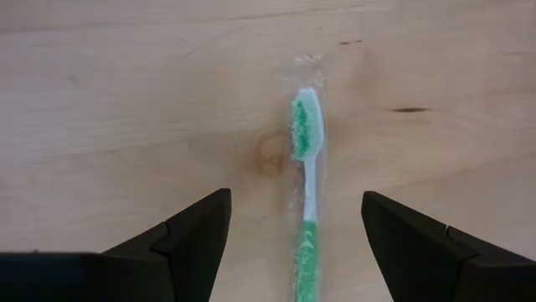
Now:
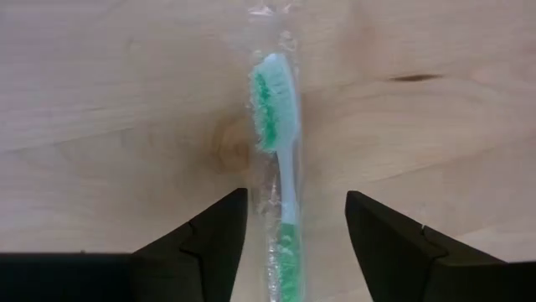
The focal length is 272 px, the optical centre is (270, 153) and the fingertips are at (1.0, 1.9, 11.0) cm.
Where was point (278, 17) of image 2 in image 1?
[314, 62]
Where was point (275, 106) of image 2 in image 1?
[309, 126]
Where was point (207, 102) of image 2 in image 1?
[255, 121]
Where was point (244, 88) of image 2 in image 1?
[284, 112]
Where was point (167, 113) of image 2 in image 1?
[224, 128]
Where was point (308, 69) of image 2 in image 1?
[330, 99]
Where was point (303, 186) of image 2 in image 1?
[326, 190]
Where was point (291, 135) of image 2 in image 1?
[316, 149]
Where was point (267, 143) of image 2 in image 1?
[299, 154]
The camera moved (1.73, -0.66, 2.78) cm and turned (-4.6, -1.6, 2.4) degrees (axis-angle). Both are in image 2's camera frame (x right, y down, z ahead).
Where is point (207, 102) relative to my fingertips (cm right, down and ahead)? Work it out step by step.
Same point in image 1: (255, 121)
Lens distortion: small
Corrected for the turn = (255, 121) rotated by (4.6, 1.6, -2.4) degrees = (261, 99)
Disparity in x = 261 − 207 = 54 px
Pixels from centre = 261 − 270 = -9 px
Depth = (focal length × move right − pixels from centre × move ahead) / disparity = (272 × 1.73 − (-9) × 2.78) / 54 = (470.56 − (-25.02)) / 54 = 495.58 / 54 = 9.2 cm
Right of the camera = (x − centre x) × depth / focal length = (207 − 270) × 9.2 / 272 = -2.1 cm
Down from the camera = (y − centre y) × depth / focal length = (102 − 153) × 9.2 / 272 = -1.7 cm
Offset = (right, down, depth) − fingertips = (-2.1, -1.7, 9.2) − (1.0, 1.9, 11.0) = (-3.1, -3.6, -1.8) cm
Between the fingers? no
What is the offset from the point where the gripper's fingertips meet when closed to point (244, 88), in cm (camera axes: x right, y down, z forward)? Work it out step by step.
Same point in image 1: (284, 112)
Lens distortion: small
Corrected for the turn = (284, 112) rotated by (4.6, 1.6, -2.4) degrees = (290, 89)
Disparity in x = 290 − 244 = 46 px
Pixels from centre = 290 − 270 = 20 px
Depth = (focal length × move right − pixels from centre × move ahead) / disparity = (272 × 1.73 − 20 × 2.78) / 46 = (470.56 − 55.6) / 46 = 414.96 / 46 = 9.0 cm
Right of the camera = (x − centre x) × depth / focal length = (244 − 270) × 9.0 / 272 = -0.9 cm
Down from the camera = (y − centre y) × depth / focal length = (88 − 153) × 9.0 / 272 = -2.2 cm
Offset = (right, down, depth) − fingertips = (-0.9, -2.2, 9.0) − (1.0, 1.9, 11.0) = (-1.9, -4.1, -2.0) cm
Between the fingers? no
